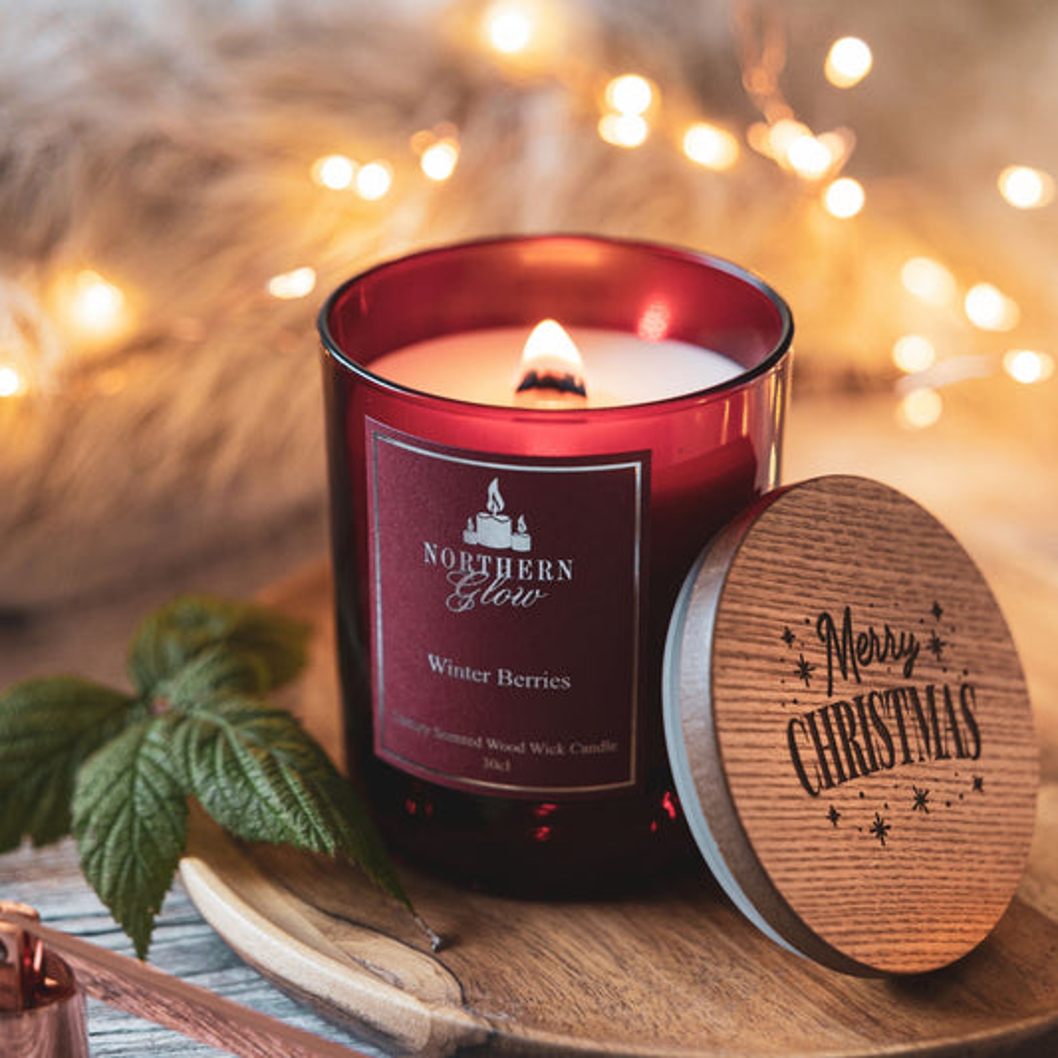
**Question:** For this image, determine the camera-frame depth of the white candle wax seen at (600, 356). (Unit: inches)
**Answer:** 17.3

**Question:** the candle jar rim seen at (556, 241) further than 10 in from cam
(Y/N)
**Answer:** Y

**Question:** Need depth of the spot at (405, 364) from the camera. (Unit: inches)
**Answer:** 17.0

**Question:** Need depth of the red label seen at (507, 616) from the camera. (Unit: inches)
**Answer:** 15.2

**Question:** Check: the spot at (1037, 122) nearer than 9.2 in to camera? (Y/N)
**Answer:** N

